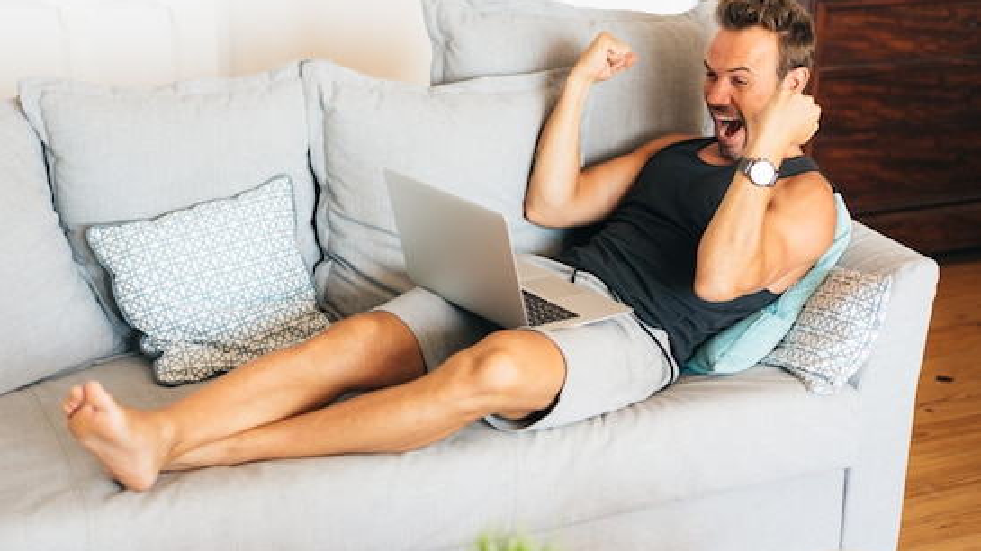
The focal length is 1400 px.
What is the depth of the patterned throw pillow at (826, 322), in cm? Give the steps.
Endpoints: (888, 274), (803, 384)
True size ≈ 23.6 cm
Apparent size = √((888 - 803)² + (384 - 274)²) = 139 px
Distance = focal length · true size / apparent size = 1400 · 23.6 / 139 = 237.7 cm
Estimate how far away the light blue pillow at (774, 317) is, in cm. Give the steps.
Endpoints: (846, 205), (696, 375)
True size ≈ 39.8 cm
Apparent size = √((846 - 696)² + (375 - 205)²) = 227 px
Distance = focal length · true size / apparent size = 1400 · 39.8 / 227 = 245.5 cm
